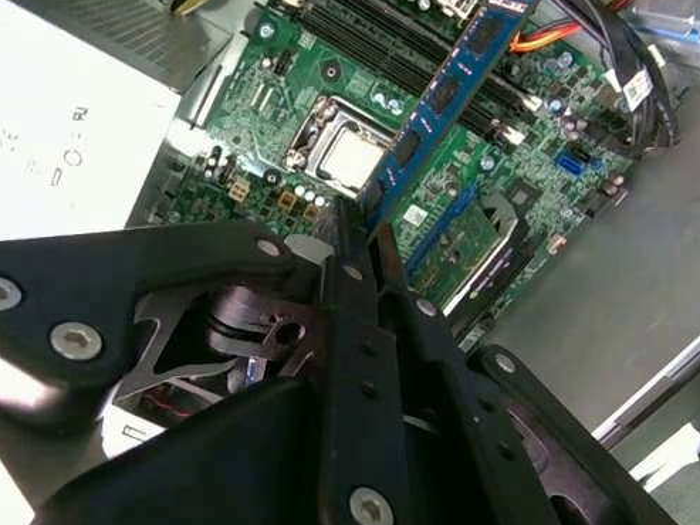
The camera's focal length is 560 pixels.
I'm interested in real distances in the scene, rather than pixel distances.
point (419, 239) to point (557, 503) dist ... 28 cm
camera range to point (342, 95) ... 33 cm
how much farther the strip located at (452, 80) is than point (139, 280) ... 7 cm
